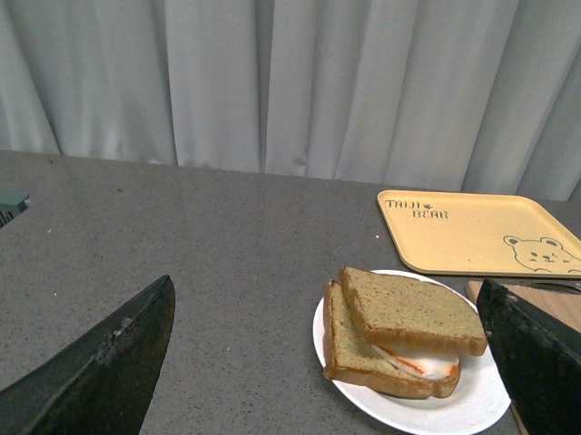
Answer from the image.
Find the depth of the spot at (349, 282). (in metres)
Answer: 0.391 m
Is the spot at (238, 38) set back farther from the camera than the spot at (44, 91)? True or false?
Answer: false
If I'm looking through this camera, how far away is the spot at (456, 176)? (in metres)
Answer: 0.717 m
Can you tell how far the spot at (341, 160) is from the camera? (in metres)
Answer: 0.725 m
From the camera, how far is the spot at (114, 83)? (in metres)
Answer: 0.658 m
